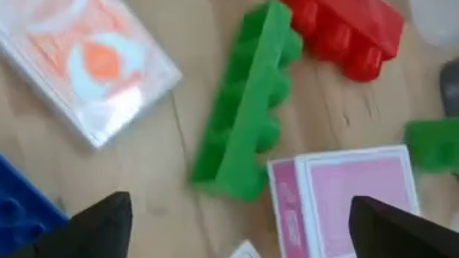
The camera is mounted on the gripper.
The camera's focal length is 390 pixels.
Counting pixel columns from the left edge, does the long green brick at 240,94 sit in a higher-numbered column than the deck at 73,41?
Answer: Yes
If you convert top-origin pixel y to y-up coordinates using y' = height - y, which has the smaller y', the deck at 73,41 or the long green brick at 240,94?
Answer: The long green brick
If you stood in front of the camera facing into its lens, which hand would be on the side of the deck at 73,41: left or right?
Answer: Right
